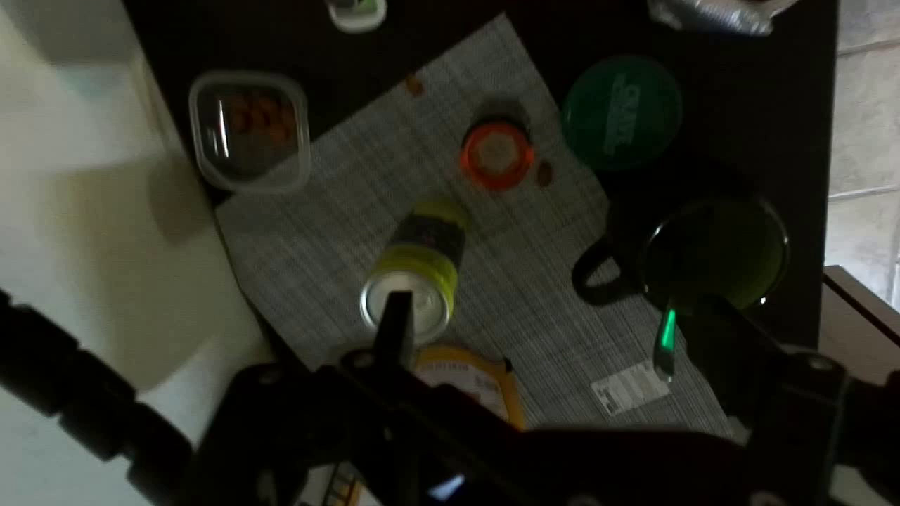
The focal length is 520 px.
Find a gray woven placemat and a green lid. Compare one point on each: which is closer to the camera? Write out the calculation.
Gray woven placemat: pixel (307, 236), depth ≈ 45.6 cm
Green lid: pixel (623, 100), depth ≈ 37.7 cm
Depths: 37.7 < 45.6
Closer: green lid
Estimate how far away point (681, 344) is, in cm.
46.1
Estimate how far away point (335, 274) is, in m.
0.47
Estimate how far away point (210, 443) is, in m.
0.09
